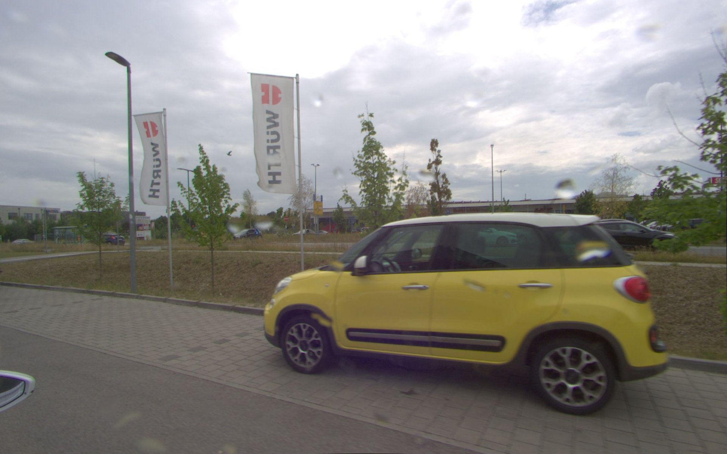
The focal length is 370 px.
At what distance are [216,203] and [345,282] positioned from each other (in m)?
10.8

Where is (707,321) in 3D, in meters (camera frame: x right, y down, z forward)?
(8.21, 2.02, 8.90)

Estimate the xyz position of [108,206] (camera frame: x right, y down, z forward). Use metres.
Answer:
(-11.47, -1.19, 16.70)

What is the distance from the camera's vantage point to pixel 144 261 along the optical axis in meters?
19.7

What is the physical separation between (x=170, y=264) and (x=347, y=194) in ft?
39.9

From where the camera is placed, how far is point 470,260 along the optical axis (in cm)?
334

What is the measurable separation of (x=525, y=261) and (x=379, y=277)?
4.51 feet

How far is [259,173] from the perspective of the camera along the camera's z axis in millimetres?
12418

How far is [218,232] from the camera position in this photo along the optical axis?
1310cm

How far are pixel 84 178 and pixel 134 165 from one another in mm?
8552

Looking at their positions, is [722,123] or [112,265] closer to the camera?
[722,123]

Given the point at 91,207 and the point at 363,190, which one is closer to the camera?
the point at 363,190

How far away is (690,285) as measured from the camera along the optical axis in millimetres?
10036

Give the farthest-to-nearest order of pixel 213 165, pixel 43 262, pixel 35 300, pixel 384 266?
pixel 43 262 > pixel 213 165 > pixel 35 300 > pixel 384 266

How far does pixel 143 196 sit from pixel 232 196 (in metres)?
5.26

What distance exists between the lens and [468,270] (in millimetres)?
3438

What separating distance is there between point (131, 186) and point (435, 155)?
13788 millimetres

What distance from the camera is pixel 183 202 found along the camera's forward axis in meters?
13.7

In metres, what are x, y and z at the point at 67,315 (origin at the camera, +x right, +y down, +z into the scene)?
(-5.74, 1.52, 7.20)

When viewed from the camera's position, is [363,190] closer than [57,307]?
No

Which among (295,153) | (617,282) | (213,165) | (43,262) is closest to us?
(617,282)

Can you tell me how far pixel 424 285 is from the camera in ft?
11.6

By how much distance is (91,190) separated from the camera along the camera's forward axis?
15.7 m
